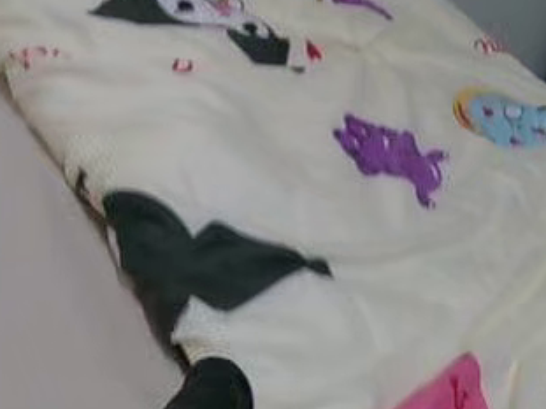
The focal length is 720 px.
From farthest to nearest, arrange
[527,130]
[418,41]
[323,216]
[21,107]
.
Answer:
1. [418,41]
2. [527,130]
3. [21,107]
4. [323,216]

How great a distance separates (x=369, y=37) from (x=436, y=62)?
0.082m

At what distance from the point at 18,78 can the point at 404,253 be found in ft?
1.142

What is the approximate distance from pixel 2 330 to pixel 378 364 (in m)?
0.212

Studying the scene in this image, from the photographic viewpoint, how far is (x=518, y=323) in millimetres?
449

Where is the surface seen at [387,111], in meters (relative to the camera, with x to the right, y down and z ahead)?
(0.109, -0.087, 0.678)

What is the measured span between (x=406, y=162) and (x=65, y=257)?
29.0 centimetres

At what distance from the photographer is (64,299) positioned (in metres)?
0.441

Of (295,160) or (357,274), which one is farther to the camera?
(295,160)

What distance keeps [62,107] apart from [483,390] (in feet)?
1.230

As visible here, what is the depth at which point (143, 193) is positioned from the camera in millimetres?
470

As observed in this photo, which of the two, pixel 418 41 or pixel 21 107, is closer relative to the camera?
pixel 21 107

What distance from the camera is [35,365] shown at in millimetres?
394

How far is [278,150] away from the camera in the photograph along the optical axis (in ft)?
1.833

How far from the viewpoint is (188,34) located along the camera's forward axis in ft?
2.284

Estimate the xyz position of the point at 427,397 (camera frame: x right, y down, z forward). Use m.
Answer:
(0.083, 0.103, 0.369)

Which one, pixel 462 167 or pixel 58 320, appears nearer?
pixel 58 320

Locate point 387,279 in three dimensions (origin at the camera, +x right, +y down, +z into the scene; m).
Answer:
(0.075, 0.049, 0.460)

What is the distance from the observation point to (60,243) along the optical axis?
19.13 inches

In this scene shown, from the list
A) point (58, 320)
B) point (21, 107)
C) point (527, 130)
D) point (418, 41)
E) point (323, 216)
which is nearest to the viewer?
point (58, 320)

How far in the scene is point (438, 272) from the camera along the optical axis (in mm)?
482

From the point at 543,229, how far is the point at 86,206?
14.00 inches

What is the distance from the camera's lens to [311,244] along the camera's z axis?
46.9 cm
